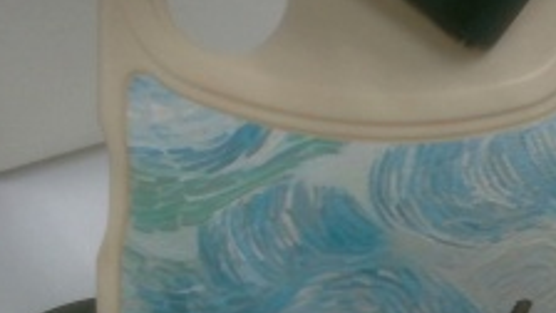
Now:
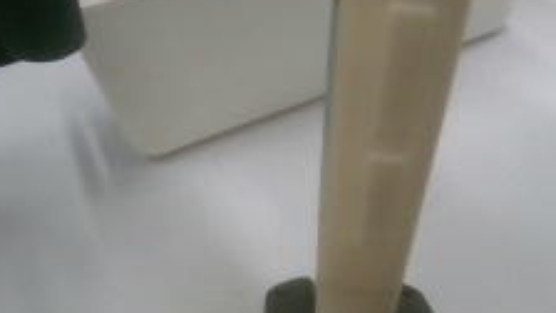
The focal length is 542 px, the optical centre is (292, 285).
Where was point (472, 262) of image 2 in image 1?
hidden
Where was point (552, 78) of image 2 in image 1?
hidden
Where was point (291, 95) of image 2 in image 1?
hidden
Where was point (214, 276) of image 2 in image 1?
out of view
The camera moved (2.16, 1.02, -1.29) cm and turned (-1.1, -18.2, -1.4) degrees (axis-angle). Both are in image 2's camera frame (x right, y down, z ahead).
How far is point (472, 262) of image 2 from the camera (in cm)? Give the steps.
In image 1: hidden, so can't triangulate
Estimated depth ≈ 23.5 cm
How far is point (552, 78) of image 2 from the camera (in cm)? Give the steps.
In image 1: hidden, so can't triangulate
Estimated depth ≈ 31.5 cm
